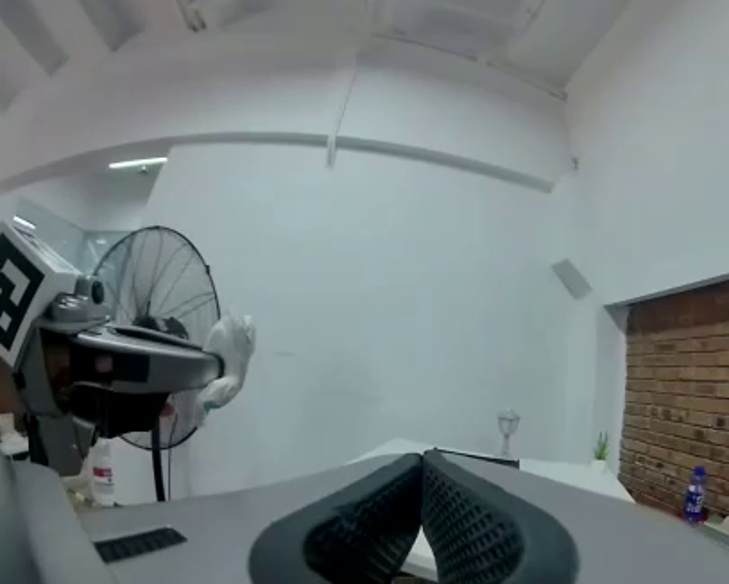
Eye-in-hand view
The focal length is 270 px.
What's the distance to the spot at (x=457, y=434) from the camera position?
=> 118 centimeters
Give the depth of the spot at (x=665, y=262) relative to the camera.
=> 75 centimeters
Which object, the spot at (x=574, y=137) or the spot at (x=642, y=405), has more distance to the camera?
=> the spot at (x=574, y=137)
Does the camera see the spot at (x=287, y=364) at a greater distance than the spot at (x=289, y=90)?
=> no
